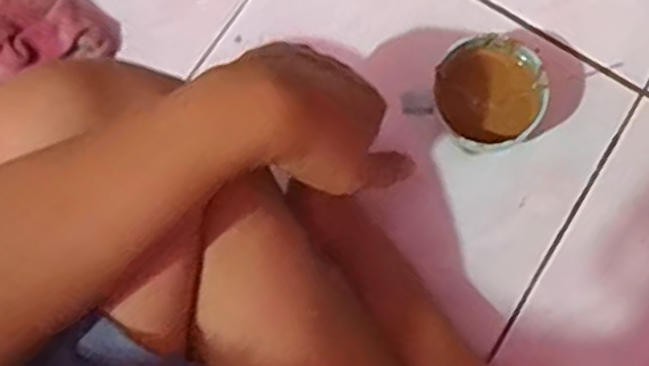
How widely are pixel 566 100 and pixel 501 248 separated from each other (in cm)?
12.2

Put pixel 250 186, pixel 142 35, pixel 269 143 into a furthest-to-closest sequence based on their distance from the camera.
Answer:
1. pixel 142 35
2. pixel 250 186
3. pixel 269 143

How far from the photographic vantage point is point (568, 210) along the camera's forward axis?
0.563 m

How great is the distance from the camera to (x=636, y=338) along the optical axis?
54.5 cm

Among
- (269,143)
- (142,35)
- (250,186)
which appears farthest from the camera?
(142,35)

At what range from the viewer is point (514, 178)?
0.571 m

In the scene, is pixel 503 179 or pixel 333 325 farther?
pixel 503 179

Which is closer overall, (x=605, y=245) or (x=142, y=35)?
(x=605, y=245)

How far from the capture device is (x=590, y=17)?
588 millimetres

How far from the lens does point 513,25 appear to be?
0.597 meters

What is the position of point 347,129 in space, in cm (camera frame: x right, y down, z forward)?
(1.3, -2.9, 42.8)

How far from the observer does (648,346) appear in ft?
1.777

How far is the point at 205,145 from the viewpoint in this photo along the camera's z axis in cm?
37.8

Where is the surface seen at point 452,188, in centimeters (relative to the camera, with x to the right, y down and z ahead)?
(9.4, 0.5, 57.4)

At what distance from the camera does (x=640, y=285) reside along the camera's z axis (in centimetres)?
54.9

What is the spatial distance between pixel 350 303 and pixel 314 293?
0.078 ft

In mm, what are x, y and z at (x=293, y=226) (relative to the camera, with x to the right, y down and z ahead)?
(-16, 23, 458)

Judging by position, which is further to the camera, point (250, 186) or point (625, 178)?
point (625, 178)

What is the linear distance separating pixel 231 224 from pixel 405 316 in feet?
0.411

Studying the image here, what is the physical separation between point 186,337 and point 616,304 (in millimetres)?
301

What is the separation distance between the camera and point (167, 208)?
38.2 cm

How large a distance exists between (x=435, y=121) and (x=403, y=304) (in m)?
0.149

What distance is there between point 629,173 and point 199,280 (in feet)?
1.049
